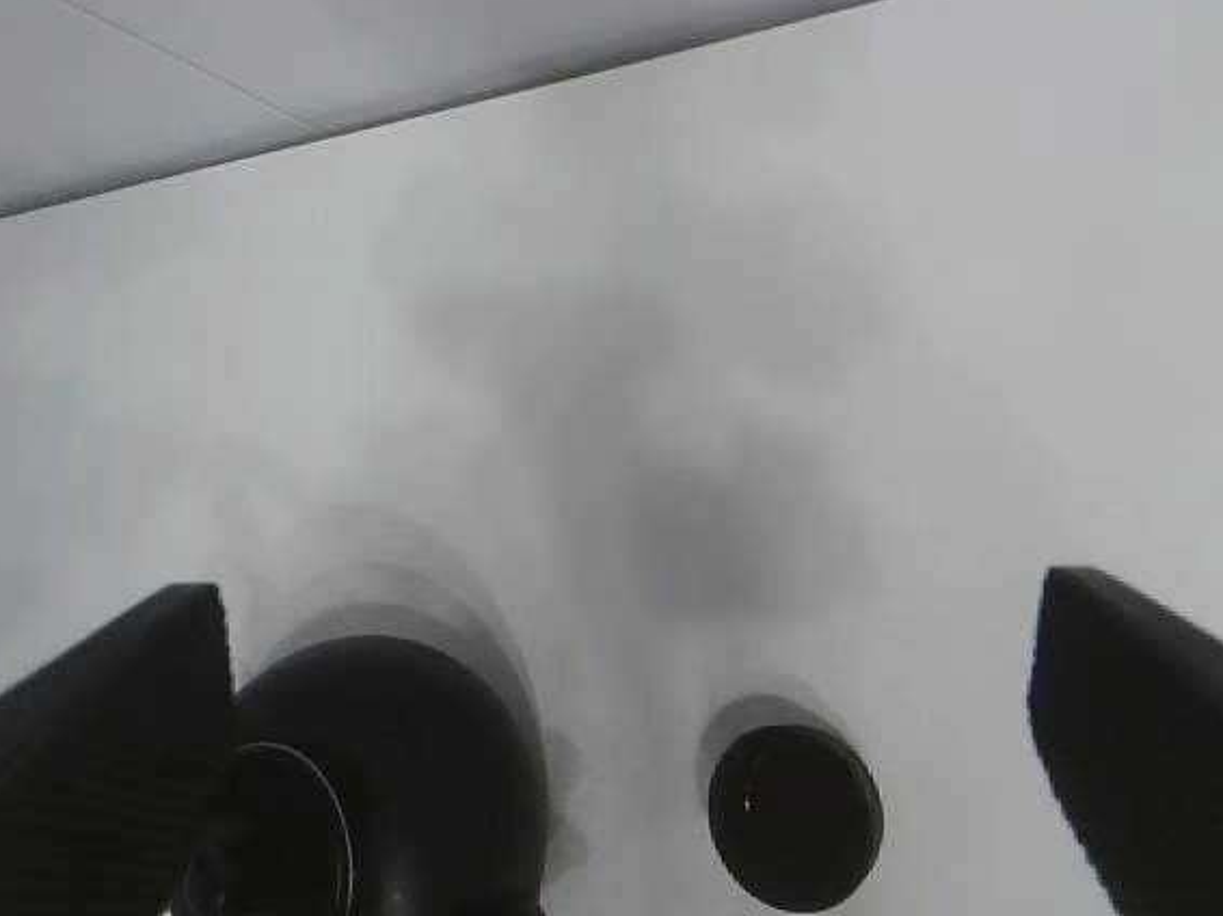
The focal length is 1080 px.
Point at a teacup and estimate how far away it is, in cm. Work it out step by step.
Pixel: (794, 815)
Edges: (708, 817), (876, 786)
Size in the image = sqrt((876 - 708)**2 + (817 - 786)**2) = 171 px
Real size ~ 5.2 cm
Depth = focal length * real size / size in the image = 1080 * 5.2 / 171 = 32.8 cm
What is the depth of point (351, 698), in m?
0.34
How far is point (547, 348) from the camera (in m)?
0.42
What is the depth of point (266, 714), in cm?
33.4
